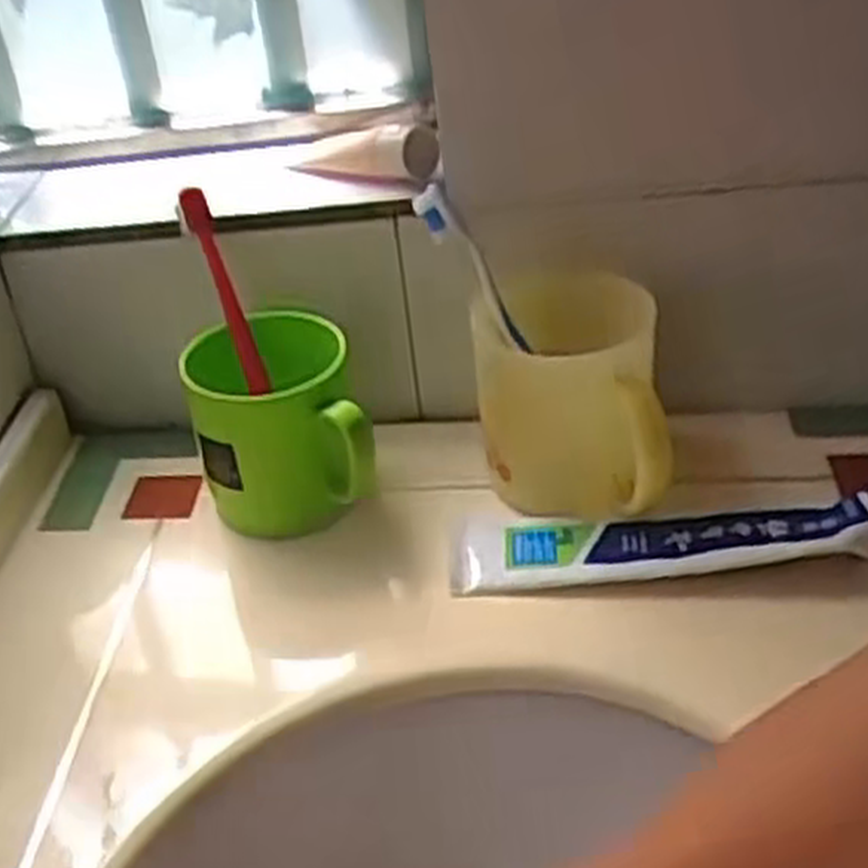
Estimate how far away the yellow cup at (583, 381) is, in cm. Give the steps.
Edges: (570, 271), (570, 518)
True size ≈ 12.2 cm
Size in the image = 518 - 271 = 247 px
Focal length ≈ 1180 px
Depth = focal length × true size / size in the image = 1180 × 12.2 / 247 = 58.3 cm
